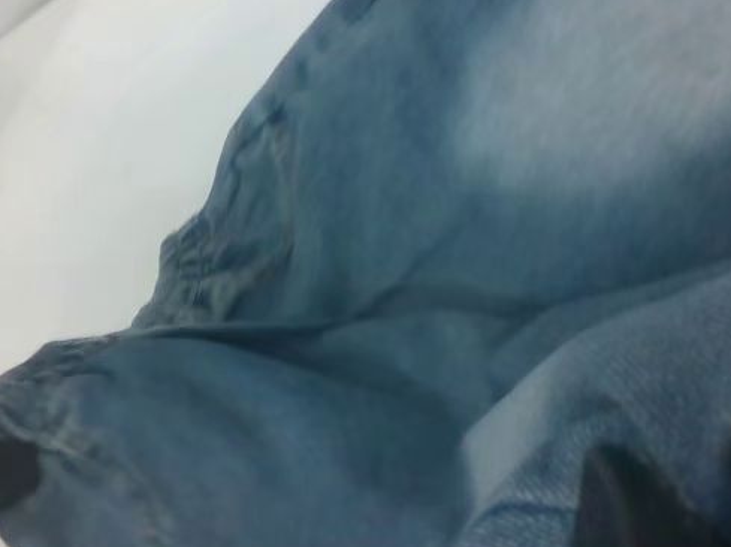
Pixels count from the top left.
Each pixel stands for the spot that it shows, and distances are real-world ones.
distance from pixel (721, 538) to pixel (132, 145) is roughly 23.9 inches
Pixel (132, 145) has a depth from the camera of 26.5 inches.
From the viewpoint of this photo, pixel (133, 209) is 26.2 inches away.
Between pixel (721, 538) and pixel (636, 528), the one that comes first in depth is pixel (636, 528).
Out of pixel (38, 69) and pixel (160, 166), closest to the camera is pixel (160, 166).
